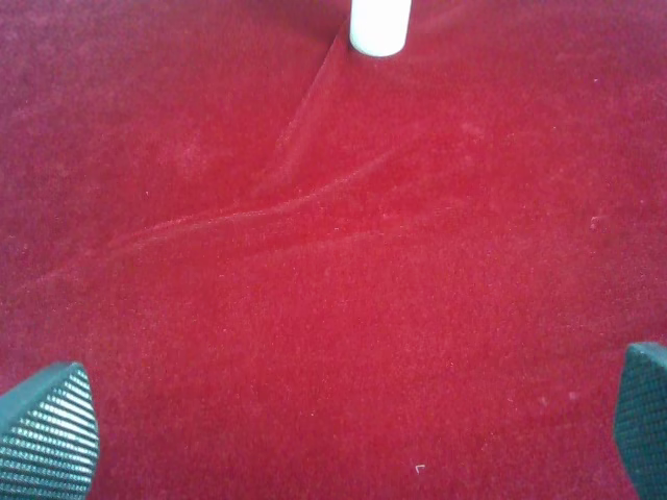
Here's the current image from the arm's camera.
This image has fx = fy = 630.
What's the camera depth reading for the tall white candle seen at (377, 23), in centimeters?
=> 52
Has the spot at (649, 482) got more than 20 cm of space between it and the camera?
=> nope
Please report how much more distance separates the camera from the spot at (535, 327) than from the spot at (174, 477). [centimeters]
=> 6
Is the spot at (117, 47) further back in the scene than the spot at (10, 248)?
=> yep
how far apart the spot at (535, 327) and the tall white candle seen at (377, 23)
[centimeters]
=> 27
Need the farther of the spot at (206, 30) and the spot at (510, 313) from the camera.
=> spot at (206, 30)
